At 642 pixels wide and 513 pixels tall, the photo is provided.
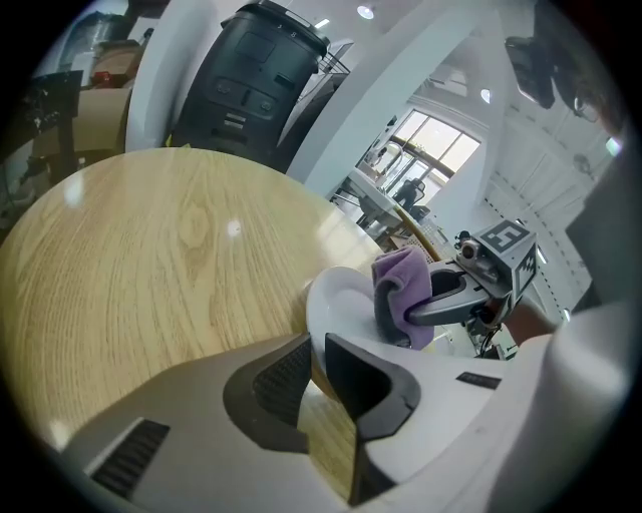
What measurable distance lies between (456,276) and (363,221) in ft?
1.922

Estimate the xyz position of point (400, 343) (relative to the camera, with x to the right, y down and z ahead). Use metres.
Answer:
(0.103, 0.115, 0.169)

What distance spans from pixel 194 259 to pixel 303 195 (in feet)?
0.799

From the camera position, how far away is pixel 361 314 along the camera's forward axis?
0.525ft

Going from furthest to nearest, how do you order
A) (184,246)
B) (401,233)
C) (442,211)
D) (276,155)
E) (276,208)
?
(442,211) → (276,155) → (401,233) → (276,208) → (184,246)

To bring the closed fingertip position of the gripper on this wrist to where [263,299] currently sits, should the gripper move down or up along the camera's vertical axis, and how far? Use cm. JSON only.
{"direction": "up", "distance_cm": 2.0}

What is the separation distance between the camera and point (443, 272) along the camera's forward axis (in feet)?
0.588

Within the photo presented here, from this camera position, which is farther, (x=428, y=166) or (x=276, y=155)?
(x=428, y=166)

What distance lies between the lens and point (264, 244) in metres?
0.146

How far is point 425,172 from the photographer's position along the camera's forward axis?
4275 mm

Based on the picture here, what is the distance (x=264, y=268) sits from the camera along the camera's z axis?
0.128 m

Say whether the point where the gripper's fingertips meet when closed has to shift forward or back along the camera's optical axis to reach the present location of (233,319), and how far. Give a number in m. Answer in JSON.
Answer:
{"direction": "back", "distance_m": 0.023}

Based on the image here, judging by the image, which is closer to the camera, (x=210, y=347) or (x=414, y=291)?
(x=210, y=347)

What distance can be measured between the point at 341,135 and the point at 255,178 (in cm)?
52.2

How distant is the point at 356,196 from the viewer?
2.440ft

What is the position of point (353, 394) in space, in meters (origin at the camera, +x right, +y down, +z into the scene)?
(0.019, 0.082, 0.070)

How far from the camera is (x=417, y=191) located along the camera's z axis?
101.90 inches

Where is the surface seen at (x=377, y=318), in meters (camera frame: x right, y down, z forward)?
(0.066, 0.074, 0.166)

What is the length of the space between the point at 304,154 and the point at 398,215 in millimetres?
543

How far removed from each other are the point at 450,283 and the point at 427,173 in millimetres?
6106

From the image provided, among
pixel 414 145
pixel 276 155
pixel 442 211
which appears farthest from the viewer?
pixel 414 145

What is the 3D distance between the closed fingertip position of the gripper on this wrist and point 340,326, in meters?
0.033

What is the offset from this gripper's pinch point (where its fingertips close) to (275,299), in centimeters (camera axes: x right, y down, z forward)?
(-4.5, -1.9, 0.5)

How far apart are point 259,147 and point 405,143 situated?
6437mm

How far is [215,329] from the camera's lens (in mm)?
76

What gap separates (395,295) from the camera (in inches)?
5.79

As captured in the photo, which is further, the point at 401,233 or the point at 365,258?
the point at 401,233
